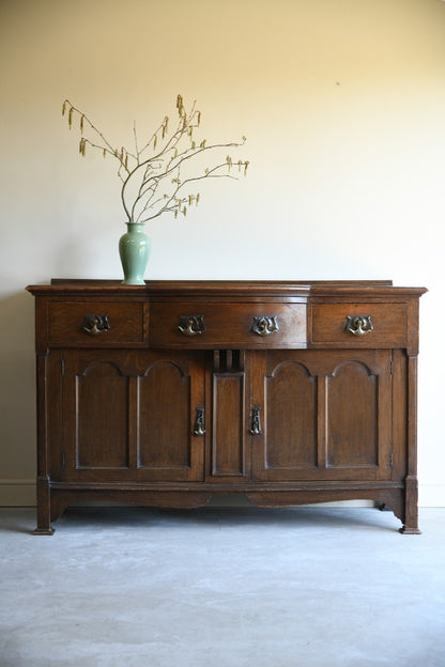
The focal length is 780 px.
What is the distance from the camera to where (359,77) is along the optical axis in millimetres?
3475

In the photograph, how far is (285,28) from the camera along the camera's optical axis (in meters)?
3.47

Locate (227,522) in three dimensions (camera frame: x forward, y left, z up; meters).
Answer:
(3.20, -0.02, -0.77)

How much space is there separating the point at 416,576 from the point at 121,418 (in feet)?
4.00

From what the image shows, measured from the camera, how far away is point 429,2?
3477 millimetres

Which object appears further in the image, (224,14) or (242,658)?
(224,14)

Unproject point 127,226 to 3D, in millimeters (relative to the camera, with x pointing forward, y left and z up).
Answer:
(3166, 383, 435)

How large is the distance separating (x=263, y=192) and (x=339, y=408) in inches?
41.4

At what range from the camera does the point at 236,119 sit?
347 cm

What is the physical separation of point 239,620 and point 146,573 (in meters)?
0.50

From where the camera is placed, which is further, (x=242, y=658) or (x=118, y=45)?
(x=118, y=45)

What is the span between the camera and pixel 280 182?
348 centimetres

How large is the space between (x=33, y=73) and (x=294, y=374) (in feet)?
5.81

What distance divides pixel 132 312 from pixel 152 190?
77 cm

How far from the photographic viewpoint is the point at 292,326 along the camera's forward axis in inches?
115

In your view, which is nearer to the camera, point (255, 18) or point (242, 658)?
point (242, 658)

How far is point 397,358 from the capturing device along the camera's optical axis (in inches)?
120

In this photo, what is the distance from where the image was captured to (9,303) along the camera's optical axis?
348cm

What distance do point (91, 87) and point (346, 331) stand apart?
1583 millimetres

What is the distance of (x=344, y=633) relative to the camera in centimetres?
207

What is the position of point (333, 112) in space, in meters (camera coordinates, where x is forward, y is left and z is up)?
(3.48, -0.49, 0.98)
